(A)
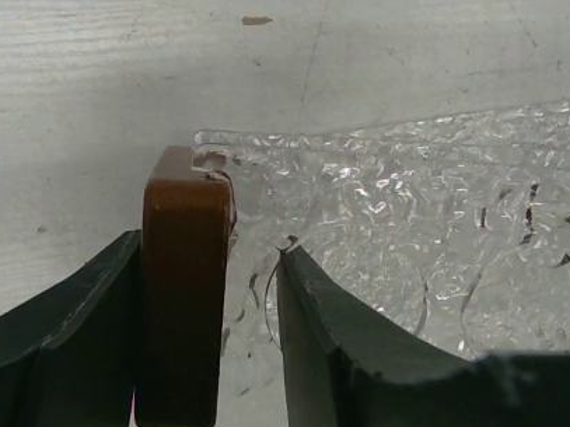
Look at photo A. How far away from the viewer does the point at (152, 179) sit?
11.7 cm
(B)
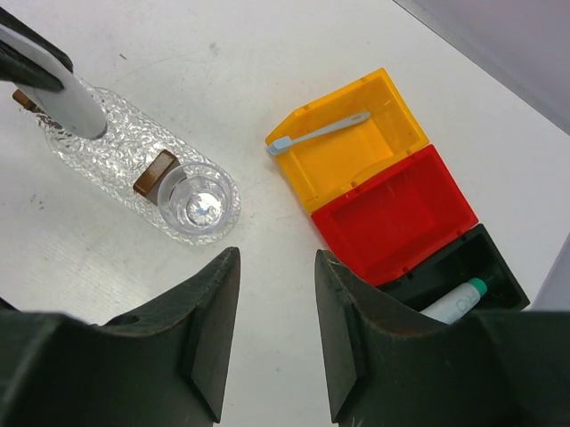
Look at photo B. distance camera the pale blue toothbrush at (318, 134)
48.2 cm
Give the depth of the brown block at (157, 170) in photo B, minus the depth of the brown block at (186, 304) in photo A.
28.3 cm
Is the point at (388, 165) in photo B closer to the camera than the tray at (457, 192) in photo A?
no
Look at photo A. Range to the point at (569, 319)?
23.5 cm
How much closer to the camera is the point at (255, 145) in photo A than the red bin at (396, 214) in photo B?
28.3 cm
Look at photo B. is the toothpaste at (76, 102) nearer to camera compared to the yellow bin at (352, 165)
yes
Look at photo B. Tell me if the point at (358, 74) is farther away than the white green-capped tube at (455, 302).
yes
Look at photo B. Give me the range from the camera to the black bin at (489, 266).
46.8 cm
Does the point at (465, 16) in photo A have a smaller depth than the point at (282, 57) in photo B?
yes
